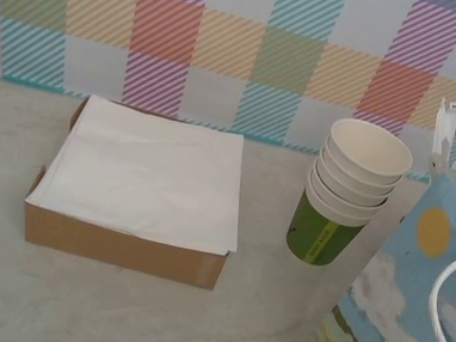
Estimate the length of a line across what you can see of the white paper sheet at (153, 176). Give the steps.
Real size ≈ 19.9 cm
Edge pixels: (60, 151), (238, 199)
Size in the image = √((238 - 60)² + (199 - 151)²) = 184 px
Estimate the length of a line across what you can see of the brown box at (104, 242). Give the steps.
Real size ≈ 19.9 cm
Edge pixels: (25, 222), (219, 272)
Size in the image = √((219 - 25)² + (272 - 222)²) = 200 px
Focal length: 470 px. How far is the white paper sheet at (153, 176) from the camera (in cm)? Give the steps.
Depth = focal length · real size / size in the image = 470 · 19.9 / 184 = 50.8 cm
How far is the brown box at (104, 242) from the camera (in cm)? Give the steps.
Depth = focal length · real size / size in the image = 470 · 19.9 / 200 = 46.8 cm
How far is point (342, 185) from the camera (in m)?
0.467
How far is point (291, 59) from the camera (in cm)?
66.9
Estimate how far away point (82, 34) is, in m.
0.642
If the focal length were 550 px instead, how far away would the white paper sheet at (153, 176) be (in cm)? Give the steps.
Depth = focal length · real size / size in the image = 550 · 19.9 / 184 = 59.5 cm
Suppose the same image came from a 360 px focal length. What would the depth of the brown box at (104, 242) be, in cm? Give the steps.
Depth = focal length · real size / size in the image = 360 · 19.9 / 200 = 35.8 cm
